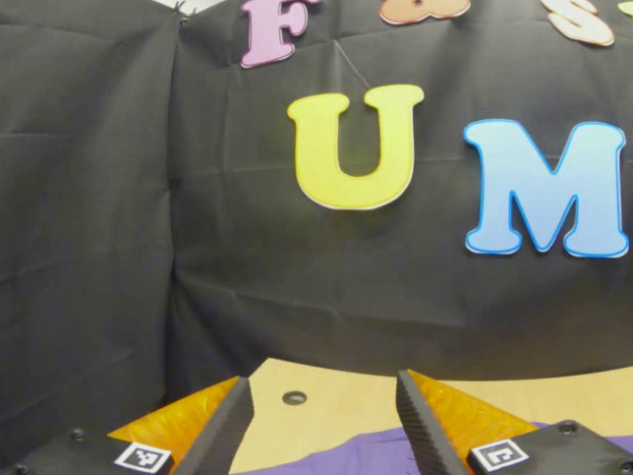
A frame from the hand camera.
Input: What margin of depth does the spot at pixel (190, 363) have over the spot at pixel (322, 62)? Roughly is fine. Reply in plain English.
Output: The distance from the camera to the spot at pixel (190, 363) exceeds that to the spot at pixel (322, 62) by 0.37m.
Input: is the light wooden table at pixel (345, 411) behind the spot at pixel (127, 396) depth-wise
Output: No.
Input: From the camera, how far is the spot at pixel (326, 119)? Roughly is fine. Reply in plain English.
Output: From the lens, the spot at pixel (326, 119) is about 0.77m away.
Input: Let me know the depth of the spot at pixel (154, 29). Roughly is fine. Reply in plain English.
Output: In this image, the depth of the spot at pixel (154, 29) is roughly 0.95m.
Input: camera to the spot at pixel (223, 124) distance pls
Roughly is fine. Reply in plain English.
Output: The photo places the spot at pixel (223, 124) at a depth of 0.94m.
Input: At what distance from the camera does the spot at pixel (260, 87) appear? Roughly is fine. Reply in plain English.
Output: Measured from the camera, the spot at pixel (260, 87) is 0.86m away.
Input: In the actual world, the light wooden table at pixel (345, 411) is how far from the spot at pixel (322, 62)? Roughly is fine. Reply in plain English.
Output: The direct distance between the light wooden table at pixel (345, 411) and the spot at pixel (322, 62) works out to 1.04m.
